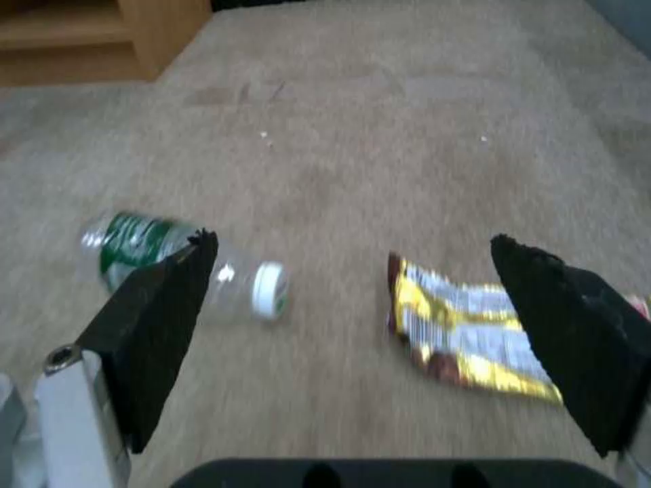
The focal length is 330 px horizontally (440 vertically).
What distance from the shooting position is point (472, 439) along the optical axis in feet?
0.737

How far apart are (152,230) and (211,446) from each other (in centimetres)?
13.8

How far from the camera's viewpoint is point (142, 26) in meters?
0.591

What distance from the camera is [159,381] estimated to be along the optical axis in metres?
0.084

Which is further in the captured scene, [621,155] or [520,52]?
[520,52]

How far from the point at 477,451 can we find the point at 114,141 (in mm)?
553

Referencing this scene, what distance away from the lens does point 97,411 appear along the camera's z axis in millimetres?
61

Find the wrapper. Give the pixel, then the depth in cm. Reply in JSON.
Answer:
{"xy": [468, 332], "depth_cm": 26.0}

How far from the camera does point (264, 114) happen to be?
509 millimetres

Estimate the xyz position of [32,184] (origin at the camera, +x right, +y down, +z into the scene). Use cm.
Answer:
(-40.1, -6.2, 44.8)

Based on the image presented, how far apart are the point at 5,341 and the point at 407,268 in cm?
36.5

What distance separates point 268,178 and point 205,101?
0.224 metres

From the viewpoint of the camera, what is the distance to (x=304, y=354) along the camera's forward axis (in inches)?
10.74

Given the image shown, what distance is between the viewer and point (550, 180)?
1.187 feet

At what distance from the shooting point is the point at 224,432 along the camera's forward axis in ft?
0.790

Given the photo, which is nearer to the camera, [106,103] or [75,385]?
[75,385]

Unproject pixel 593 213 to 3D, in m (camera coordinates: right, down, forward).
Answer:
(0.267, -0.024, 0.328)

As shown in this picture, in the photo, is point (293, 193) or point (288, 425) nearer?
point (288, 425)

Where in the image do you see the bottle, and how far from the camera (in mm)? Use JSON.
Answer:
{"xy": [141, 242], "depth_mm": 269}
